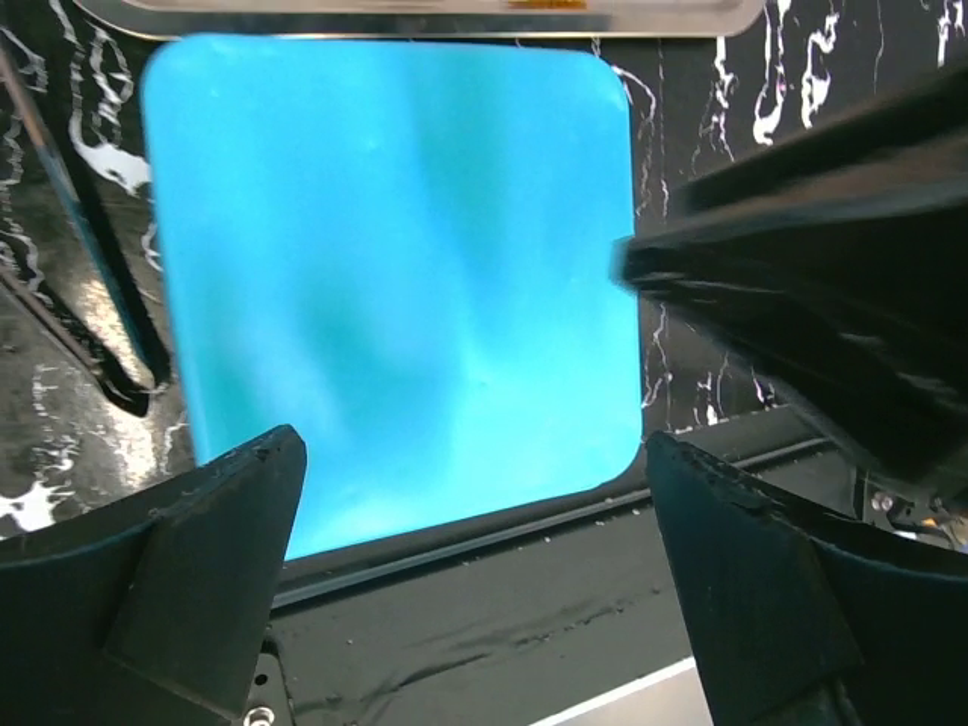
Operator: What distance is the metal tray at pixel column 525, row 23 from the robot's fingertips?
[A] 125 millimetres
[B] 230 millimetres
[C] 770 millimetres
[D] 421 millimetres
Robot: B
